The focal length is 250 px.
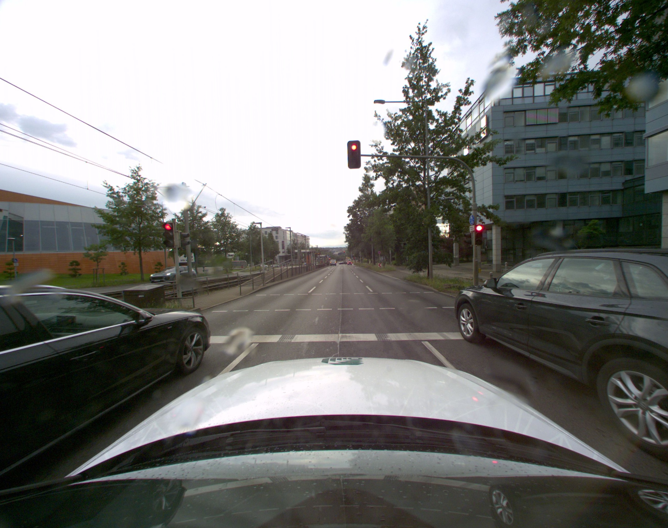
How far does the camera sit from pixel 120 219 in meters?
29.0

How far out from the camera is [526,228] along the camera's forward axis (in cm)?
3477

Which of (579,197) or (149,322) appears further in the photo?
(579,197)

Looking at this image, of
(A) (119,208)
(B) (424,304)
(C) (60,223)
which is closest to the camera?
(B) (424,304)

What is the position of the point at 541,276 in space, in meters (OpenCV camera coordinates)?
(2.55, 0.18, 3.14)

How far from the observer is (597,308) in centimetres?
232

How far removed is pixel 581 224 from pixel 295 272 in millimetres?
32750

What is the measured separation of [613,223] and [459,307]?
4648 centimetres

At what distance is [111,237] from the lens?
29276mm

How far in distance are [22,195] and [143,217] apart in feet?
133

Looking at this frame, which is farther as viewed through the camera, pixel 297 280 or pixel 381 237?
pixel 381 237

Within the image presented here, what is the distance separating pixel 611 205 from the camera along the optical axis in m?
30.4

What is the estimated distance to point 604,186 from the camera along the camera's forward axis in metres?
30.3

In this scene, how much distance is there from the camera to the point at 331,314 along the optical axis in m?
7.40

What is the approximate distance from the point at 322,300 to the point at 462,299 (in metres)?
5.98

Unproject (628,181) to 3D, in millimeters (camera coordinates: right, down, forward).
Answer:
(34503, -9553, 29787)

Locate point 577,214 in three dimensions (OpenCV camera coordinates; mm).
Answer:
(29298, -5839, 30660)

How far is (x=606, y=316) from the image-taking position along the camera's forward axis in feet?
7.42

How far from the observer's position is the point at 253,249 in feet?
253

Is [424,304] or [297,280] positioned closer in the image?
[424,304]

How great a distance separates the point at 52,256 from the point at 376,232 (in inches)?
1869

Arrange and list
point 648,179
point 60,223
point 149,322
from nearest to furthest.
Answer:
point 149,322 → point 648,179 → point 60,223

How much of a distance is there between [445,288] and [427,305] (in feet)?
15.1
